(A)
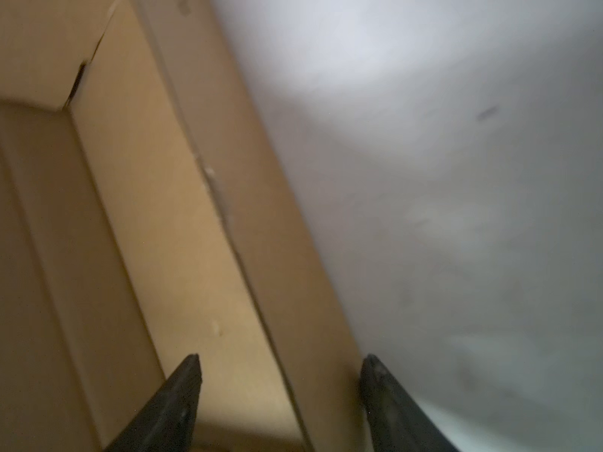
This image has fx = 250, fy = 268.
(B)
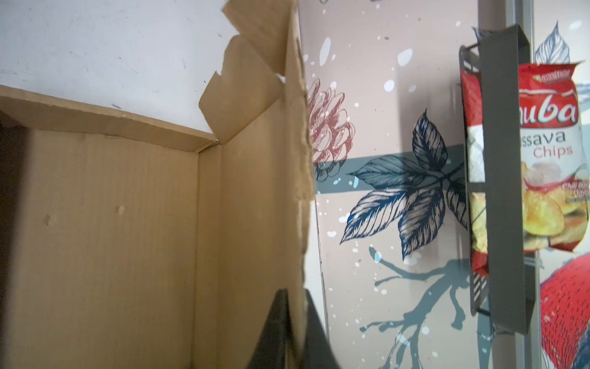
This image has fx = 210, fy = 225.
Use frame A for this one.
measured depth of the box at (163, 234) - 128 mm.
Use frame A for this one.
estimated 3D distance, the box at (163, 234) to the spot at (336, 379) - 103 mm.
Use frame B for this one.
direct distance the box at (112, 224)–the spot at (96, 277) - 41 mm.
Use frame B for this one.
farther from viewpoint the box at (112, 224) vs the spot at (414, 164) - The spot at (414, 164).
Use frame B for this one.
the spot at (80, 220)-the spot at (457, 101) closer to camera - The spot at (80, 220).
